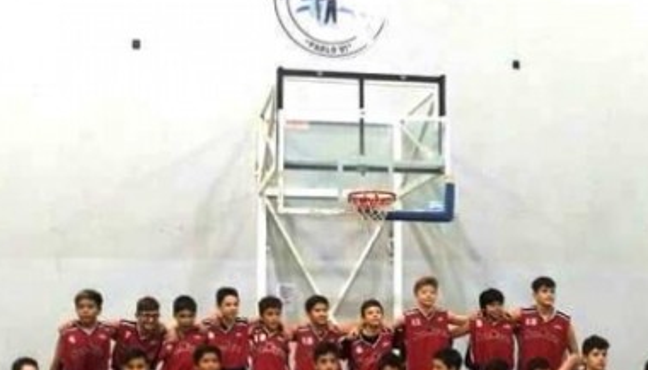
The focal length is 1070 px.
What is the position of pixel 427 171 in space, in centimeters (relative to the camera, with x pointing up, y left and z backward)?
(12, -90, -929)

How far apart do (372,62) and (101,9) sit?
2.75m

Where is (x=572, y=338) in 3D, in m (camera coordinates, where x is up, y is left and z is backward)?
(-1.12, -1.81, -7.68)

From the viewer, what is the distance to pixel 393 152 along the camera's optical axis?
9.59 meters

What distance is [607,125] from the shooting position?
37.2 feet

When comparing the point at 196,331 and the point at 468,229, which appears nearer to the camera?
the point at 196,331

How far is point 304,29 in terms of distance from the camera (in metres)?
11.1

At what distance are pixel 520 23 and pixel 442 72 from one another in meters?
1.04

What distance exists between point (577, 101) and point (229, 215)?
3870 mm

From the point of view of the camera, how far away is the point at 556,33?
1140cm

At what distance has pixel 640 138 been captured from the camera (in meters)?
11.4

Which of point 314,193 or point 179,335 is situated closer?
point 179,335

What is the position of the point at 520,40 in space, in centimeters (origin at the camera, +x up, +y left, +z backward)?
(152, -208, -1132)

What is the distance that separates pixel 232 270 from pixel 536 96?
3.67 m

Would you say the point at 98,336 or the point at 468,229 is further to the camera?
the point at 468,229

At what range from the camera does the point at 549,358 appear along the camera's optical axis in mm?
7525

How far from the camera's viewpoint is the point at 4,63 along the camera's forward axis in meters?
10.6

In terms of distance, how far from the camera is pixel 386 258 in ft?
35.1

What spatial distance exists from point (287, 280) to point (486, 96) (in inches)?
112

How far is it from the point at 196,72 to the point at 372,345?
14.4 ft

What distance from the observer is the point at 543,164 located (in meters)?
11.2
